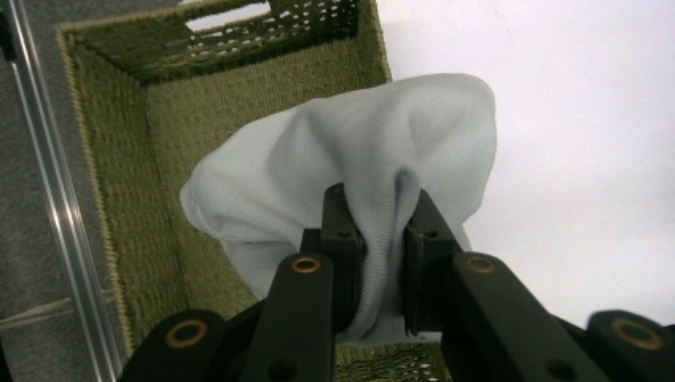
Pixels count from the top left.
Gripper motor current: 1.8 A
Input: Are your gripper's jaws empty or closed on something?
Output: They are closed on a piece of pale fabric.
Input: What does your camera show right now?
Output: My black gripper is holding a pale blue-grey cloth over a green woven basket, next to a white surface.
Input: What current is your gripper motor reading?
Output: 1.8 A
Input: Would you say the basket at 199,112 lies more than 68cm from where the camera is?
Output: Nope
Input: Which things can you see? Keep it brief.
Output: Gripper, pale cloth, woven basket, white surface, metal rail
